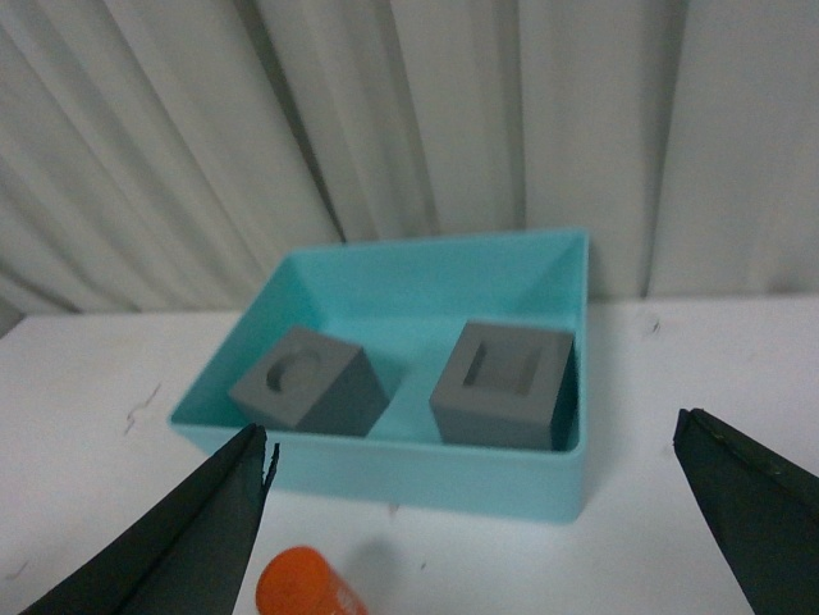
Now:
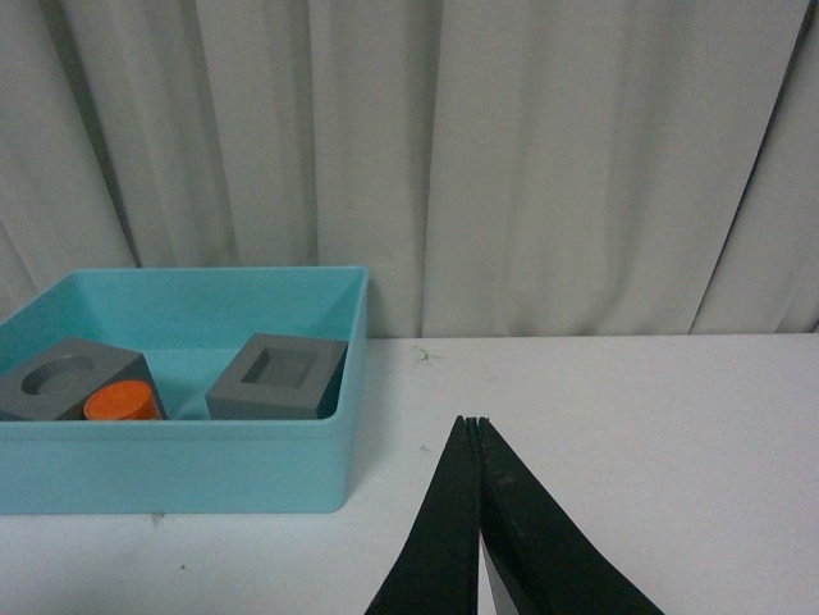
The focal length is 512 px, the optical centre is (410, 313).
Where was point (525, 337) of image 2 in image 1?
[793, 297]
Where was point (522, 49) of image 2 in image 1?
out of view
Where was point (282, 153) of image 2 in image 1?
[485, 112]
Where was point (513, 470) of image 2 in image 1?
on the gripper
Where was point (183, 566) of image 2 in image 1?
[423, 565]
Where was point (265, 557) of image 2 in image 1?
[501, 567]
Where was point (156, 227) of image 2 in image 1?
[358, 203]
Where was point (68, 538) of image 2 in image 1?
[321, 520]
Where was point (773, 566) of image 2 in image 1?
out of view
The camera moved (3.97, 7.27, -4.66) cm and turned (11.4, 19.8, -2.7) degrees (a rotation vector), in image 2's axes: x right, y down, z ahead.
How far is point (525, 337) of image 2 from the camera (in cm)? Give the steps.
Same point in image 1: (793, 297)
Lens distortion: small
Corrected for the turn = (793, 297) rotated by (-11.4, -19.8, 2.7) degrees = (568, 406)
Parallax in y = 406 - 337 = 69 px
Pixels from centre = 406 - 313 = 93 px
Depth = (focal length · move down - pixels from centre · move ahead) / parallax = (512 · 7.27 - 93 · (-4.66)) / 69 = (3722.24 - (-433.38)) / 69 = 4155.62 / 69 = 60.2 cm
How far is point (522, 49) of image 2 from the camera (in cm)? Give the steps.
Same point in image 1: out of view, so can't triangulate
Depth by eye ≈ 42.1 cm
